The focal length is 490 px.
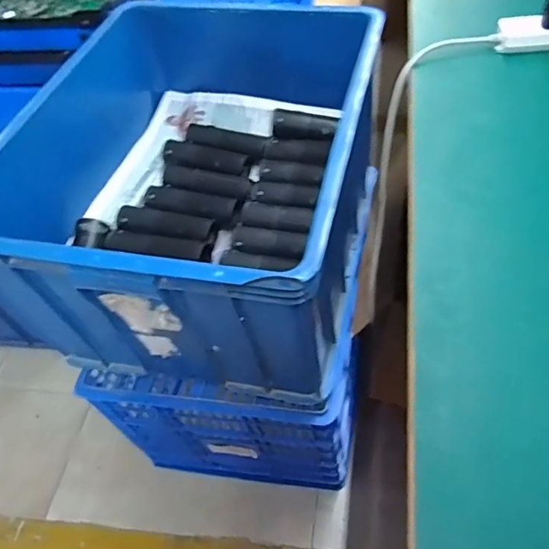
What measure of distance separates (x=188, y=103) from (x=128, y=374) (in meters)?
0.550

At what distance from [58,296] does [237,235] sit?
270 millimetres

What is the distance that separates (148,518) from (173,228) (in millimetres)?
707

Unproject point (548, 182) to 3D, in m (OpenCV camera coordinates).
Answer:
(0.333, -0.112, 0.566)

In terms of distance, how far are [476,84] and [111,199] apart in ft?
2.084

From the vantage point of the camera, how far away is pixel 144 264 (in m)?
0.527

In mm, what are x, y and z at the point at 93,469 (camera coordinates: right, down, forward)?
(-414, 452, 1184)

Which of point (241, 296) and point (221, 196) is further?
point (221, 196)

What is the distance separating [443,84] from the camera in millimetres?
692

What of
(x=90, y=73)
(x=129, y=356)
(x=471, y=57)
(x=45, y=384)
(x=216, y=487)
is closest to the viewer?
(x=471, y=57)

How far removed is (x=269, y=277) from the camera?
52.0 cm

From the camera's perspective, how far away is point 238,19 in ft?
2.939

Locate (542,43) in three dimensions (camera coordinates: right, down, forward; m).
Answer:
(0.387, -0.333, 0.676)

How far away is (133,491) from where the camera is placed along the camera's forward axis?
1.159 m

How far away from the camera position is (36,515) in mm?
1156

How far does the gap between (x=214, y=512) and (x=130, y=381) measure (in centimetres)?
43.2

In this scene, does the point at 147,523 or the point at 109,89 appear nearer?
the point at 109,89

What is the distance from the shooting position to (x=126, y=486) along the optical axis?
1.166m

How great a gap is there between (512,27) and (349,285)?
478 millimetres

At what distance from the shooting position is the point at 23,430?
127.8 cm

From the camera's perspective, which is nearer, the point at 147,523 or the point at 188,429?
the point at 188,429

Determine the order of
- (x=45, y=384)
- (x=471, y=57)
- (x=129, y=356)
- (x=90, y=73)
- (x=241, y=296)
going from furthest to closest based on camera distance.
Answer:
(x=45, y=384) → (x=90, y=73) → (x=129, y=356) → (x=471, y=57) → (x=241, y=296)

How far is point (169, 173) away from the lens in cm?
90.2
